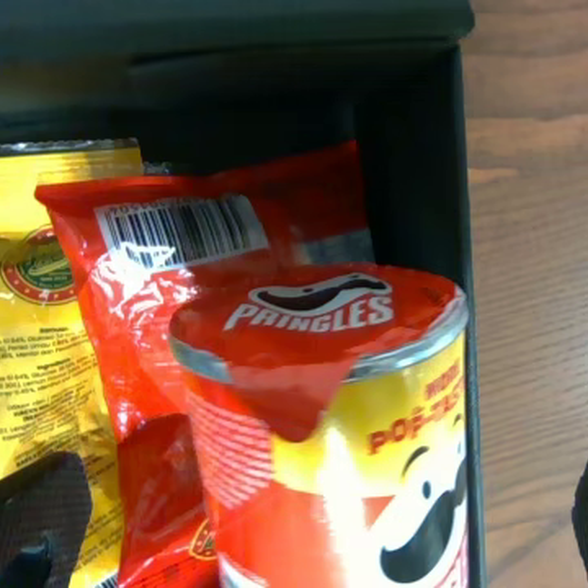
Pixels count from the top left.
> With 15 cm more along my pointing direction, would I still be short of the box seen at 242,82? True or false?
False.
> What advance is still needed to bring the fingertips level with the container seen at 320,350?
Roughly 0.7 in ahead of the tips.
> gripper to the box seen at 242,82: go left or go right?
Confirmed: left.
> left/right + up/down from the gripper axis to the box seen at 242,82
Shift 0.9 in to the left and 2.4 in up.
